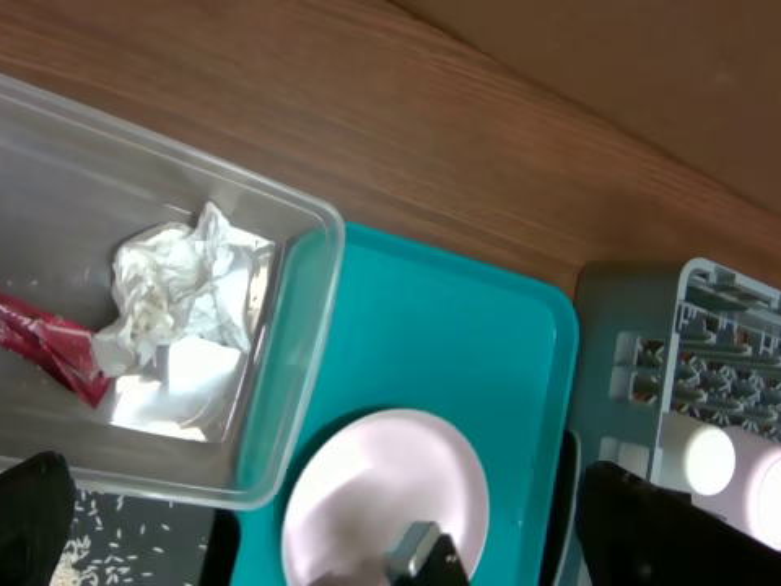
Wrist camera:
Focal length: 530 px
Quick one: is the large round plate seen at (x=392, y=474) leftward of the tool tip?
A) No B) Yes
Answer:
A
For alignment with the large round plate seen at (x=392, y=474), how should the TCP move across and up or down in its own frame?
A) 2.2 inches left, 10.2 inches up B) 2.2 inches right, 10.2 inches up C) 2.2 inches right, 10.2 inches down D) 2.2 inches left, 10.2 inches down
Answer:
C
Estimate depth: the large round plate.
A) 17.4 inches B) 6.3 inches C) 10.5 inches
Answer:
A
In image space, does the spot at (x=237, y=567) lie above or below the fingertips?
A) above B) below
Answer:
B
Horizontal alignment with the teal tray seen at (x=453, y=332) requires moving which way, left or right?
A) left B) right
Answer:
B
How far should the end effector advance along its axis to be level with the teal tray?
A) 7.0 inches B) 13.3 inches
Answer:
B
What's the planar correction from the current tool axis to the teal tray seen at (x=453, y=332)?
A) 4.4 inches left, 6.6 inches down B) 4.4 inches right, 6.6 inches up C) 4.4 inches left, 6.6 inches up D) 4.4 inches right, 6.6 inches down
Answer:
D
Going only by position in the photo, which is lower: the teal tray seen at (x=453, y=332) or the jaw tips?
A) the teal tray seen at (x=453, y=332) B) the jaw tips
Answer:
B
